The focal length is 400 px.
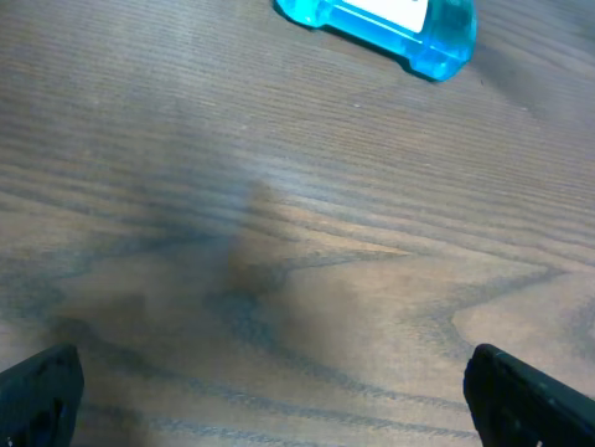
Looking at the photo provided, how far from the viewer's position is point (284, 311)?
191 mm

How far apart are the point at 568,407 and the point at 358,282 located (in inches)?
5.70

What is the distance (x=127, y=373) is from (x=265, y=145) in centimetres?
13.1

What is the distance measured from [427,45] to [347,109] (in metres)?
0.065

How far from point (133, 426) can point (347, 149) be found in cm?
17.8

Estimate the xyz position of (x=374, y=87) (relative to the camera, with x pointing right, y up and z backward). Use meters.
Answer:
(0.050, 0.089, -0.267)

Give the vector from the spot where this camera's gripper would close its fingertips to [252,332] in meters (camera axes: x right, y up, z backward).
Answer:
(-0.013, -0.016, -0.088)

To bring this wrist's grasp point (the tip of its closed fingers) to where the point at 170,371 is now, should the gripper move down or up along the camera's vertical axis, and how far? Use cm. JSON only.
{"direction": "down", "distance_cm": 2.8}

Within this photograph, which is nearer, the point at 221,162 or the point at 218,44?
the point at 221,162

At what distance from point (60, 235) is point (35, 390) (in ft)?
0.347

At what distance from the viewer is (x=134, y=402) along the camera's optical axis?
0.156 m

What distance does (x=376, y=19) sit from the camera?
0.251m

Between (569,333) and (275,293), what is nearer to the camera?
(275,293)

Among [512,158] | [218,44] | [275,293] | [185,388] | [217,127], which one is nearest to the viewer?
[185,388]

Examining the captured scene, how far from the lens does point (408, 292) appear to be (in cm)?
22.0

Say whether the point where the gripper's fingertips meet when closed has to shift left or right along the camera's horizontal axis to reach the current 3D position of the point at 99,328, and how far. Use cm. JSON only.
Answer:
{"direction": "left", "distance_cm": 7.5}

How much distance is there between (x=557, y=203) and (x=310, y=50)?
0.197 metres

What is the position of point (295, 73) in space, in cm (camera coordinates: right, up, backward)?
(-0.2, 9.2, -24.7)

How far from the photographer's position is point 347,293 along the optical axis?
0.679 feet

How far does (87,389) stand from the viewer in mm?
152

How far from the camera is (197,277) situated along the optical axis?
183mm

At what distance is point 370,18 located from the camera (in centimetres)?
25.1

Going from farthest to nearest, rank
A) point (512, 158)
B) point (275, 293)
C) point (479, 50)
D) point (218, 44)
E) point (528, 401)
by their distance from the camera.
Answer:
point (479, 50)
point (512, 158)
point (218, 44)
point (275, 293)
point (528, 401)

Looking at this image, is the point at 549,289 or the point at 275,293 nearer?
the point at 275,293

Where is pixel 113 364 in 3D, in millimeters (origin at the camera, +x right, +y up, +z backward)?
(-75, -57, -158)

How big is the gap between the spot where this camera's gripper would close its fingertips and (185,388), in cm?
8.7

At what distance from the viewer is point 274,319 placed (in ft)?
0.617
